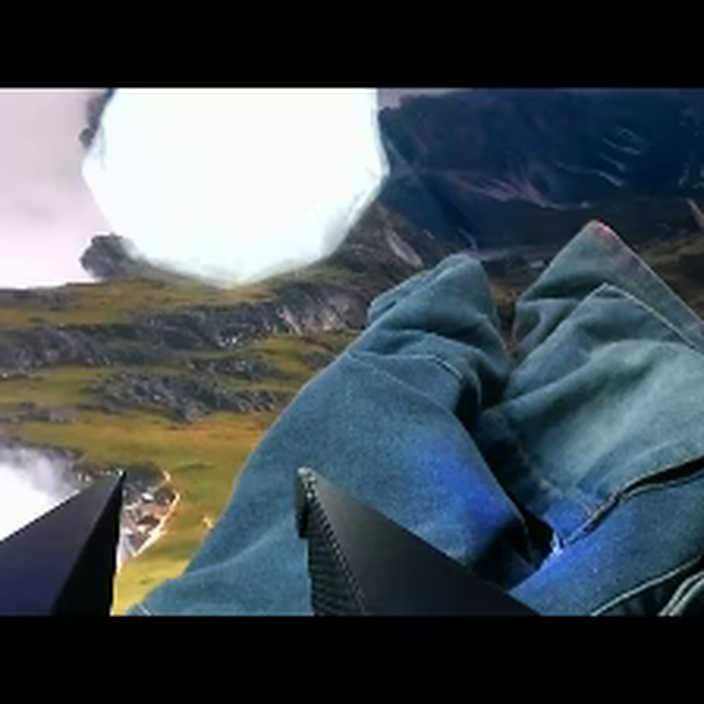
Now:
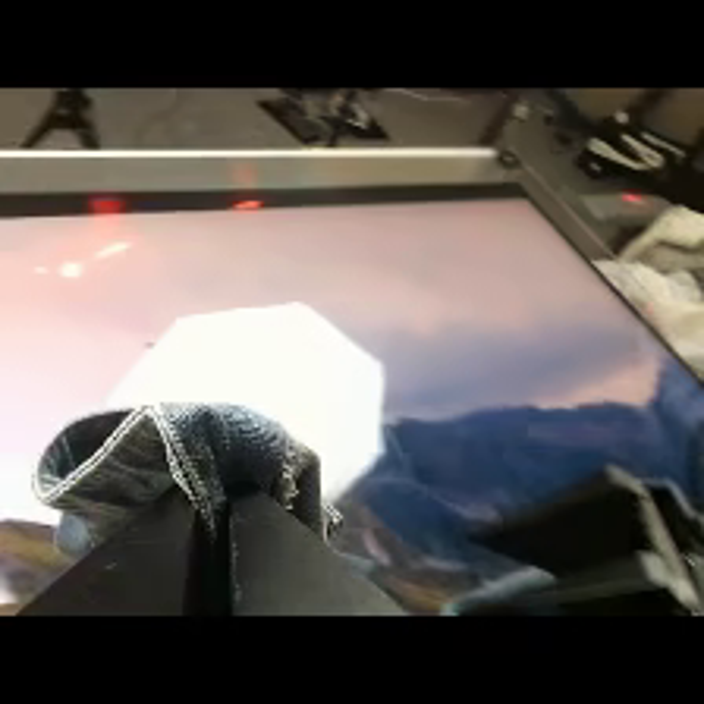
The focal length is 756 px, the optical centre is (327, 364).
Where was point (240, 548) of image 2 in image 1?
on the gripper
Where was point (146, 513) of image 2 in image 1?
on the gripper
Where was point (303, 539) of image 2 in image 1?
on the gripper
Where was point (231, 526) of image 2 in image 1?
on the gripper
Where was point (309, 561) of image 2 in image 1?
on the gripper
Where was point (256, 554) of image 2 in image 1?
on the gripper
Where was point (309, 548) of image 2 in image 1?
on the gripper
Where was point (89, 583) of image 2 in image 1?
on the gripper
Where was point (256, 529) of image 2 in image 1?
on the gripper
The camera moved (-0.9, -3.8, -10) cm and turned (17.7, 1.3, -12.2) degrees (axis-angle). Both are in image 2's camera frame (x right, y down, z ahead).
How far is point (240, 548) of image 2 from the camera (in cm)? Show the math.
Same point in image 1: it moves with the camera, so can't triangulate
Depth ≈ 12.3 cm
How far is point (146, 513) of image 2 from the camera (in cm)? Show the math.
Same point in image 1: it moves with the camera, so can't triangulate
Depth ≈ 13.3 cm
